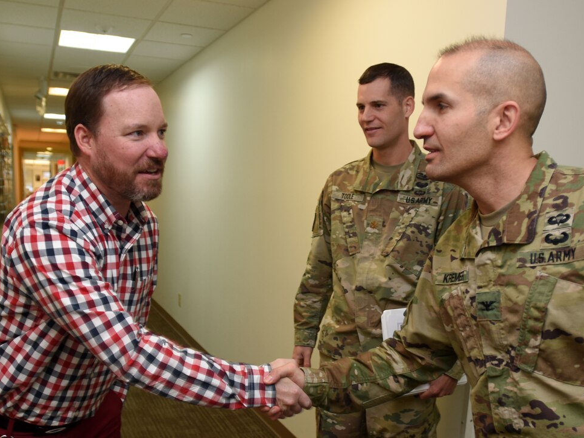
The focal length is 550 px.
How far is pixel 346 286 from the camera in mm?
2186

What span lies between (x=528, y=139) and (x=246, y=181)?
3.16m

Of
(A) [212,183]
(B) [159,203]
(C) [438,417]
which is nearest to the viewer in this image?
(C) [438,417]

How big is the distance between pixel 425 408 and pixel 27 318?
137 centimetres

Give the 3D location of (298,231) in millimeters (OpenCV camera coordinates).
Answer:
(43, 80, 3431)

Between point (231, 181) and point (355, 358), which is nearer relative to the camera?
point (355, 358)

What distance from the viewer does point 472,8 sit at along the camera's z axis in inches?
81.4

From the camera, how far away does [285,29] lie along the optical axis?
3643 mm

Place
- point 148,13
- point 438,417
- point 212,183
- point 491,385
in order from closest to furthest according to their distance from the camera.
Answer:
point 491,385, point 438,417, point 148,13, point 212,183

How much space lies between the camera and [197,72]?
18.3ft

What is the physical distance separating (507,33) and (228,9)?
8.73 feet

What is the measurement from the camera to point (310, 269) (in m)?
2.41

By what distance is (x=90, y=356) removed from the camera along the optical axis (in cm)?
143

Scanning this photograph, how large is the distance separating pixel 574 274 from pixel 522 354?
199 mm

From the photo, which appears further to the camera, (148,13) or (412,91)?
(148,13)

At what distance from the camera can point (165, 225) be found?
278 inches

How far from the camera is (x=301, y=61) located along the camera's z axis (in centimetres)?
343

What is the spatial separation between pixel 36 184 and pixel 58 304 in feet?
102

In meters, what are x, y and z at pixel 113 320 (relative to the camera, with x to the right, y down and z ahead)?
(-0.42, 0.24, 1.31)

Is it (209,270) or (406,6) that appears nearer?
(406,6)

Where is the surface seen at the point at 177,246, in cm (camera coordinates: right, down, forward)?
(-131, 31, 635)

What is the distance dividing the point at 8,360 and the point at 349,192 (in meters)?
1.37

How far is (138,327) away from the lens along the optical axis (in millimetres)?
1396
